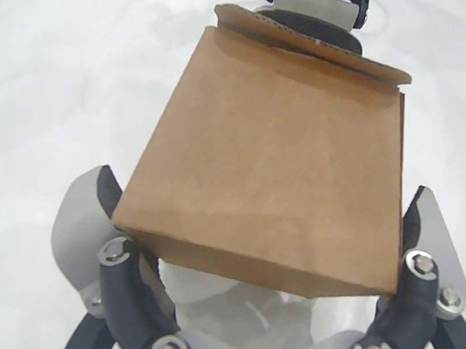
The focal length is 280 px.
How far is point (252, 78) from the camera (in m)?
0.10
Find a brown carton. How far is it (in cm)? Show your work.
Position in the image: (266, 175)
Edges: (161, 117), (400, 212)
Apparent size = √((400 − 161)² + (212 − 117)²) = 257 px
Real size ≈ 8.0 cm
Distance from the camera = focal length × real size / apparent size = 280 × 8.0 / 257 = 8.7 cm
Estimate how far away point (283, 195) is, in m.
0.08
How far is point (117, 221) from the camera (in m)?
0.07
